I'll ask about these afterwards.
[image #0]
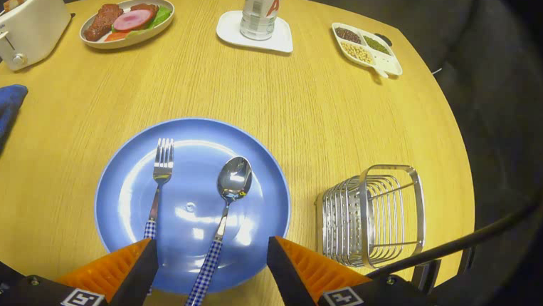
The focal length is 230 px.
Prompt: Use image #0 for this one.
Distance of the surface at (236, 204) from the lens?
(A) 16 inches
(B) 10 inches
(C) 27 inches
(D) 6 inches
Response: B

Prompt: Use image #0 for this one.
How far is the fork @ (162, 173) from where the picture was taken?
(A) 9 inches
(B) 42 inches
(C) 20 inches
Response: A

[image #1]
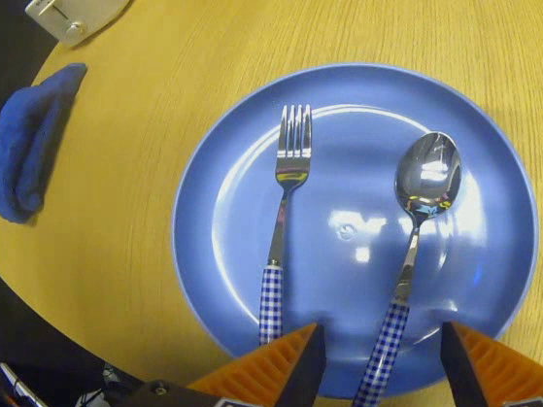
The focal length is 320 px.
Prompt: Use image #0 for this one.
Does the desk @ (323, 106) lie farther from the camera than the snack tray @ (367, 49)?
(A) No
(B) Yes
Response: A

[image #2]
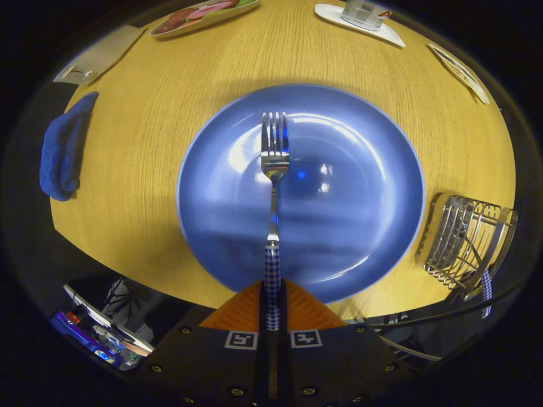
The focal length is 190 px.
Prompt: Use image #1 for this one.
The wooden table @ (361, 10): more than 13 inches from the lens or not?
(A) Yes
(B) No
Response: B

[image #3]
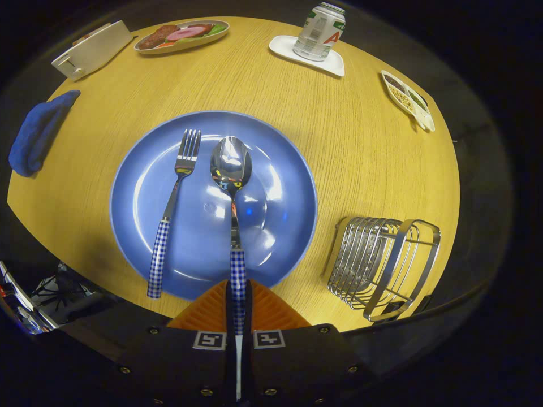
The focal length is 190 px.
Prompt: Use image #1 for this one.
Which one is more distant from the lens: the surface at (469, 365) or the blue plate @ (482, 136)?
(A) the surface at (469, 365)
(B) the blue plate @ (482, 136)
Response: B

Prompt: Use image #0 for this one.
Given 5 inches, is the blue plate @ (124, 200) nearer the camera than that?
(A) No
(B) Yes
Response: A

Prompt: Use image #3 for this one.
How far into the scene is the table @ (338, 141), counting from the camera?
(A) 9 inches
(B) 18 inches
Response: A

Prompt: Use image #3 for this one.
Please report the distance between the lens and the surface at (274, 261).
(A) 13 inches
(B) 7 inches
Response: B

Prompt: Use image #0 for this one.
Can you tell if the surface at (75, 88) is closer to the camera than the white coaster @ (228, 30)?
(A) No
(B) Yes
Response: B

